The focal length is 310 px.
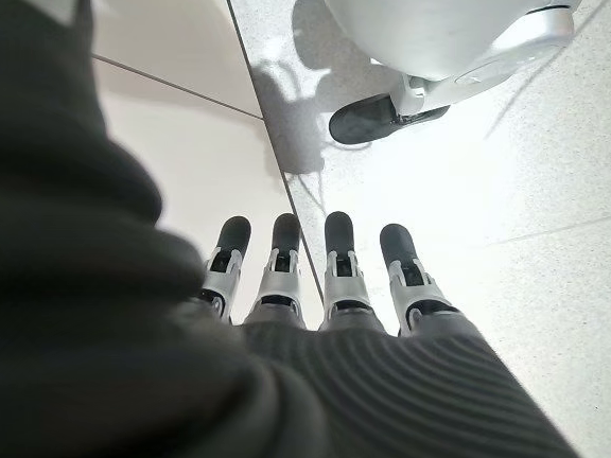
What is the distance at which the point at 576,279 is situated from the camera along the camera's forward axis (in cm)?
46.3

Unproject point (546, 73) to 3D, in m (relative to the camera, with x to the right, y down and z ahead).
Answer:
(0.315, -0.203, 0.426)

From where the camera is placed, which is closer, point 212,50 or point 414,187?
point 212,50

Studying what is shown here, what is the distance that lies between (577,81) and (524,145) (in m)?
0.10

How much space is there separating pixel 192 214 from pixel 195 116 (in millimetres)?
96

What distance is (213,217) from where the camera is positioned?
254 mm

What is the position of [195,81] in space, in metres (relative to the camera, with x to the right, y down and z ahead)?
(-0.101, -0.137, 0.284)

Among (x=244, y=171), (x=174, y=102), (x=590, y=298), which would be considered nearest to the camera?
(x=174, y=102)

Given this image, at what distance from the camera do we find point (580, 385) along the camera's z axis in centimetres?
48.5

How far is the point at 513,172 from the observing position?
0.45 m

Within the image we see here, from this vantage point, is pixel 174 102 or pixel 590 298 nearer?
pixel 174 102

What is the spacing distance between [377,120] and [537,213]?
25.9 cm

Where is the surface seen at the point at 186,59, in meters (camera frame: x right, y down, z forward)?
(-0.108, -0.153, 0.278)

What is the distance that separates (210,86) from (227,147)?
64 mm

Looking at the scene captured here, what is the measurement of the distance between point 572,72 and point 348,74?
0.29 meters

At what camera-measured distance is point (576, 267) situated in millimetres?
461

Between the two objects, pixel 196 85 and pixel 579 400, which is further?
pixel 579 400

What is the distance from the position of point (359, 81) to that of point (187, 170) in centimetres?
33.5

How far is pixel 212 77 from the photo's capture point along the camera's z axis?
1.049ft

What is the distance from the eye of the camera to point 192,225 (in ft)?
0.74

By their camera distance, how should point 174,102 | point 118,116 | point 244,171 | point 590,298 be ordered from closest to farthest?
point 118,116
point 174,102
point 244,171
point 590,298

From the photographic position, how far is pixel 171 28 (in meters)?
0.27

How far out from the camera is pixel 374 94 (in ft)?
1.53
